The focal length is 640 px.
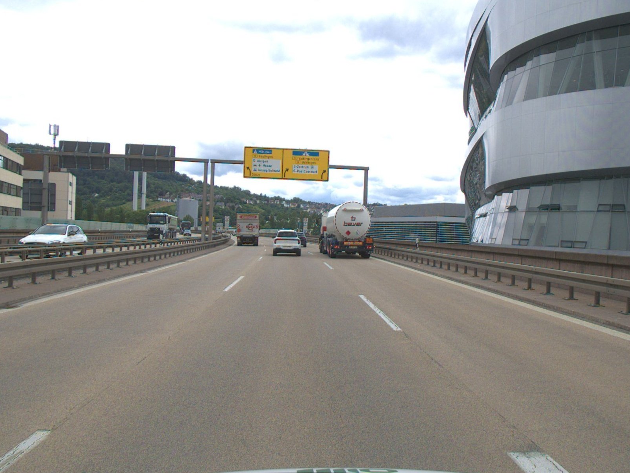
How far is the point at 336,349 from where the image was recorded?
864cm

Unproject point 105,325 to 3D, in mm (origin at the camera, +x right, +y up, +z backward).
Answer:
(-3469, -1399, -10530)

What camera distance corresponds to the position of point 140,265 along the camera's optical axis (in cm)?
2616

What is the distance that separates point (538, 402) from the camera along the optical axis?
5.99 m

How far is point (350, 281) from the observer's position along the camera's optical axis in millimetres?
20571

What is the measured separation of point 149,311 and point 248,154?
4789 cm

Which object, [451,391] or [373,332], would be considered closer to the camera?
[451,391]

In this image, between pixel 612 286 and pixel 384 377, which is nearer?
pixel 384 377

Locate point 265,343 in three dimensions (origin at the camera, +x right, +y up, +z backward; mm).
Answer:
(-711, -1454, -9068)

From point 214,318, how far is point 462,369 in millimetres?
5374

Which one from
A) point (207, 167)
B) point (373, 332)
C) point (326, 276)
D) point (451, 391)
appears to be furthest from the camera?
point (207, 167)

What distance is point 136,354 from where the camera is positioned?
8.06 metres

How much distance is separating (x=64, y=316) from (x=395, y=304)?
6.92m

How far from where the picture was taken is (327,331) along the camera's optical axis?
10.3 metres

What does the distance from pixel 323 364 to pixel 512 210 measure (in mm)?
68504

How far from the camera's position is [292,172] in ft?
196

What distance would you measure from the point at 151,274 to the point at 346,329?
14.4 meters

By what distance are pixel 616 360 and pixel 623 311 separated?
475cm

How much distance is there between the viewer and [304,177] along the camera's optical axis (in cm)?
5978

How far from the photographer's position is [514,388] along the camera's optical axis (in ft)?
21.4

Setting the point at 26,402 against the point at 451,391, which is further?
the point at 451,391

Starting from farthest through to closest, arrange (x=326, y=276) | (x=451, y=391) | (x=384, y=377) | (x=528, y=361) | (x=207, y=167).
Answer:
(x=207, y=167) → (x=326, y=276) → (x=528, y=361) → (x=384, y=377) → (x=451, y=391)

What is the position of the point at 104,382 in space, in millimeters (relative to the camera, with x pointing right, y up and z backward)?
(-2181, -1439, -6574)
